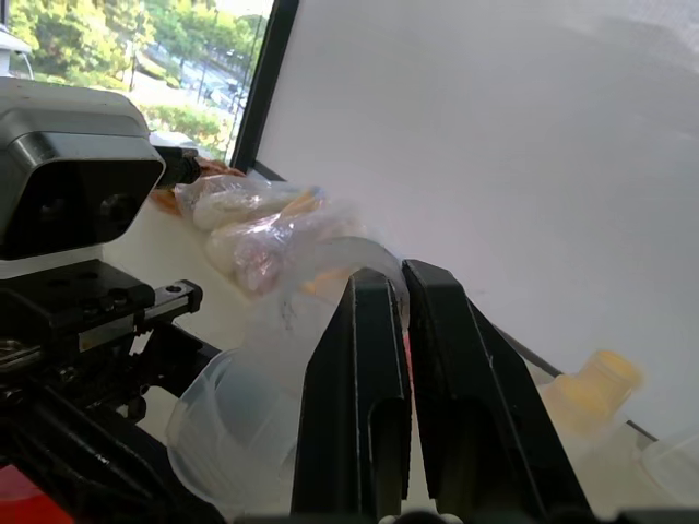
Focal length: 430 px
Q: Which object, pixel column 91, row 105 or pixel column 306, row 229, has more distance to the camera?
A: pixel column 306, row 229
Q: How far does pixel column 451, row 305 lie from the point of view of this shot? Measure in inches. No need to be exact. Leave out the unit.
A: 3
Q: Depth of pixel column 161, row 293 from the viewer? Measure in inches. No need to be exact. Leave out the unit.
A: 6
Q: Which one is closer up, pixel column 410, row 266 or pixel column 91, row 247?
A: pixel column 410, row 266
